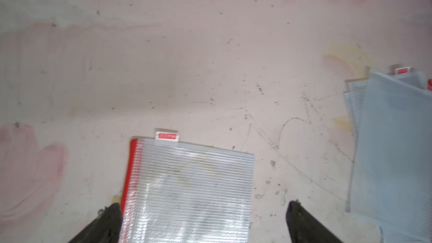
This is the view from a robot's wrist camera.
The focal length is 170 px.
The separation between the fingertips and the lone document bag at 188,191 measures 14 cm.
